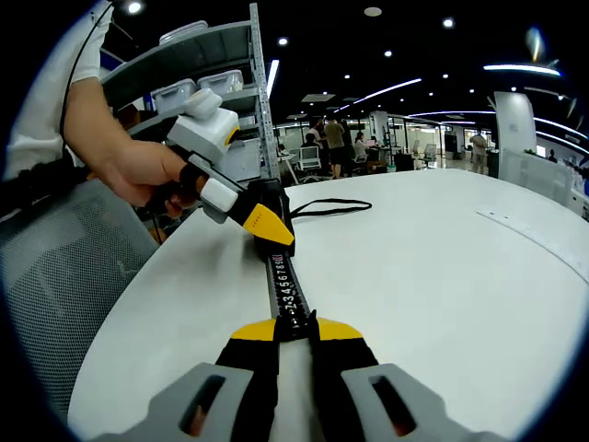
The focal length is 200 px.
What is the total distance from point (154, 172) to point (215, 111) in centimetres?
9.5

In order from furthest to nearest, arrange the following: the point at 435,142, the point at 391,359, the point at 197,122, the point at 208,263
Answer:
the point at 435,142 > the point at 208,263 > the point at 197,122 > the point at 391,359

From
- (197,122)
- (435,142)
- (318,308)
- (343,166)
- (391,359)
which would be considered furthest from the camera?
(435,142)

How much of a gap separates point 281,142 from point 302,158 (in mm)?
1747

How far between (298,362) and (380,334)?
5.5 centimetres

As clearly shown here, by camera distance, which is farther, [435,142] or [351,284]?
[435,142]

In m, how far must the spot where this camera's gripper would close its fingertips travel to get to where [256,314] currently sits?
0.040

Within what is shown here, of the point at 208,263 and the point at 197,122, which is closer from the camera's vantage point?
the point at 197,122

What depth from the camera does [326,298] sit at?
148 millimetres

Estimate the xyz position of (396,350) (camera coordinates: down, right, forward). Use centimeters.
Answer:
(7.5, 6.0, 9.1)

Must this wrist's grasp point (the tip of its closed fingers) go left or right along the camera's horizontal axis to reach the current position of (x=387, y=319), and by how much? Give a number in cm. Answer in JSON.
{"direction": "right", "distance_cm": 5.9}

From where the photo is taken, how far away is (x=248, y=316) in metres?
0.139

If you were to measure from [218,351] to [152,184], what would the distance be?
177 millimetres

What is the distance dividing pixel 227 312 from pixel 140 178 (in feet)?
0.535

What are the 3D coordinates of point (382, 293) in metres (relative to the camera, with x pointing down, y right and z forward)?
(0.053, 0.068, 0.141)

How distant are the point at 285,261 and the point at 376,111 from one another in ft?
21.408

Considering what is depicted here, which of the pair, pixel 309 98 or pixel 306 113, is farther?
pixel 306 113

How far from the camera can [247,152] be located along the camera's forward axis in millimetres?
1125

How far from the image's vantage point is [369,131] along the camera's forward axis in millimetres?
5211

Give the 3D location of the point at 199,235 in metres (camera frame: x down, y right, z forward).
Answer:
(0.014, -0.182, 0.329)

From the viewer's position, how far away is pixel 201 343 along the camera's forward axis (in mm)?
113

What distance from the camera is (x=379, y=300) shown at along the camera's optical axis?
0.134 metres

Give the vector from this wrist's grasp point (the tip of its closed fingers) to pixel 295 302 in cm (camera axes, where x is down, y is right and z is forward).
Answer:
(-0.9, -0.5, 0.6)

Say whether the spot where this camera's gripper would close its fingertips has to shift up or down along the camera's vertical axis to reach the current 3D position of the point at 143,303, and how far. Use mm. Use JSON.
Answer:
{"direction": "down", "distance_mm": 23}

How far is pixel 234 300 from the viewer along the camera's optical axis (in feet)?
0.518

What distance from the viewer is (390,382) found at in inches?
1.78

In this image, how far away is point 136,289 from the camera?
17.8 cm
